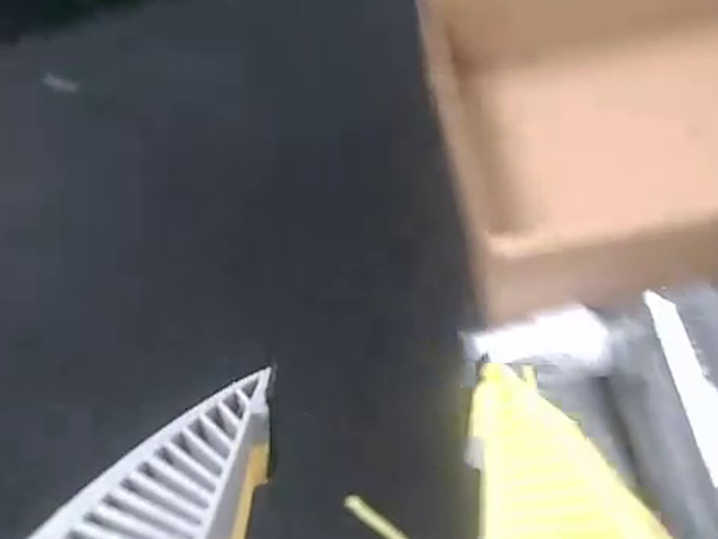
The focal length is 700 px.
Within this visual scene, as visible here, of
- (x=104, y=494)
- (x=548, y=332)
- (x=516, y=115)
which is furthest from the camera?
(x=516, y=115)

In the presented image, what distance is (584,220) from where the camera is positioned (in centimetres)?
28.3

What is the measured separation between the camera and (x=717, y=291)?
248mm

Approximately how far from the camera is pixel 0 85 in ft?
1.381

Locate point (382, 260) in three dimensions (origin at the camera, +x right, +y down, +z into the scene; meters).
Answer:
(0.010, -0.004, 0.288)

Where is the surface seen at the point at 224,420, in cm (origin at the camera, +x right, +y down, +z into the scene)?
(-2.1, 2.4, 11.2)

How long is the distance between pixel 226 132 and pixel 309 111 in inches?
1.72

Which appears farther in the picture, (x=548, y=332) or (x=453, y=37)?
(x=453, y=37)

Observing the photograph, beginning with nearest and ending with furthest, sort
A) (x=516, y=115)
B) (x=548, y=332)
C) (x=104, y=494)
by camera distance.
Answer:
(x=104, y=494) → (x=548, y=332) → (x=516, y=115)

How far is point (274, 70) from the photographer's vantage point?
37.1 cm

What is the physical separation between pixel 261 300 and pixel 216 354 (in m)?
0.028

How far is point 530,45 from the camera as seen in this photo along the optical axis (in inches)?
13.48

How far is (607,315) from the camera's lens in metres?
0.255

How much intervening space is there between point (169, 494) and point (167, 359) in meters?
0.196

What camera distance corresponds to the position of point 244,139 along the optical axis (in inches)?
13.60

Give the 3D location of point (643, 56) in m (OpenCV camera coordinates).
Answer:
(0.134, -0.101, 0.333)

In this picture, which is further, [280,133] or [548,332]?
[280,133]

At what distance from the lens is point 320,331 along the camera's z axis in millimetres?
275

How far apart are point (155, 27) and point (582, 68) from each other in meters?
0.249

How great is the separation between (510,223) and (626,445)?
96 millimetres

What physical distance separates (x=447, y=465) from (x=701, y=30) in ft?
0.787

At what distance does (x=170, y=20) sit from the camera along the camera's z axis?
41.9cm
